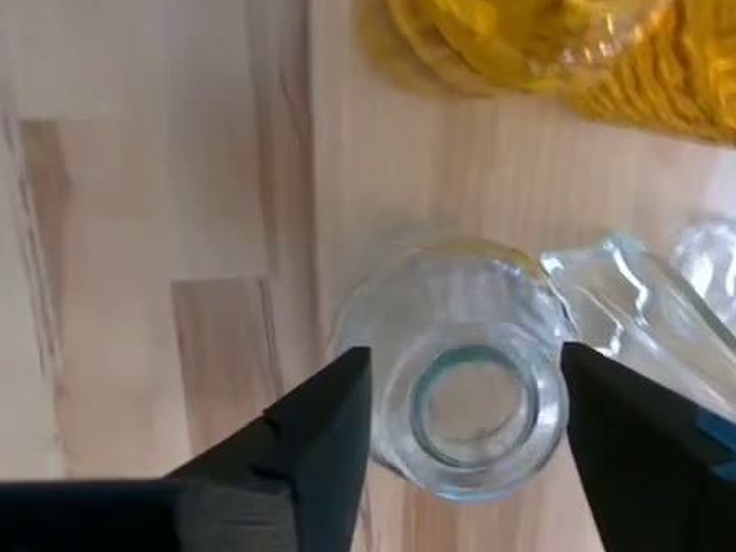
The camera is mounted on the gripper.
the spot at pixel [656, 217] camera range: 8 inches
more remote of the spot at pixel [112, 233] and the spot at pixel [325, 13]: the spot at pixel [112, 233]
spatial distance the spot at pixel [112, 233] to the spot at pixel [310, 67]: 4 inches
3D dist the spot at pixel [656, 217] to the spot at pixel [304, 321]: 6 inches
the spot at pixel [595, 330] or the spot at pixel [310, 67] in front: the spot at pixel [310, 67]
the spot at pixel [595, 330] → the spot at pixel [325, 13] length: 6 inches
range to the spot at pixel [304, 321]: 9 inches
the spot at pixel [256, 179] depth estimate: 9 inches
